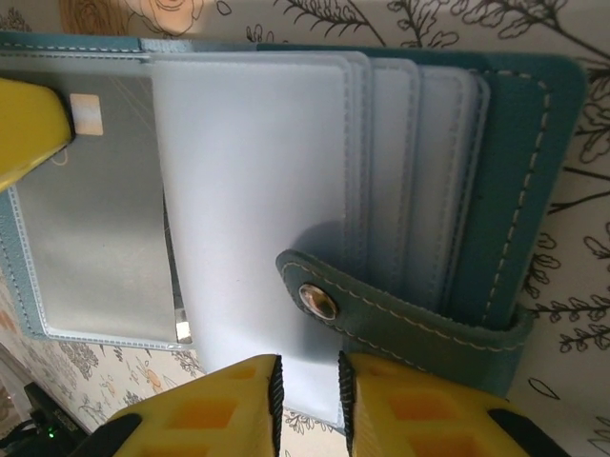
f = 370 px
Which way the pale sleeve located at x=253, y=190 moves to reach the card holder located at x=515, y=190, left or right in the image: right.
Relative to the snap strap located at x=381, y=319, the card holder located at x=515, y=190 is on the right in the image.
The snap strap located at x=381, y=319, as compared with the grey credit card located at x=91, y=238, is found further to the right in the image.
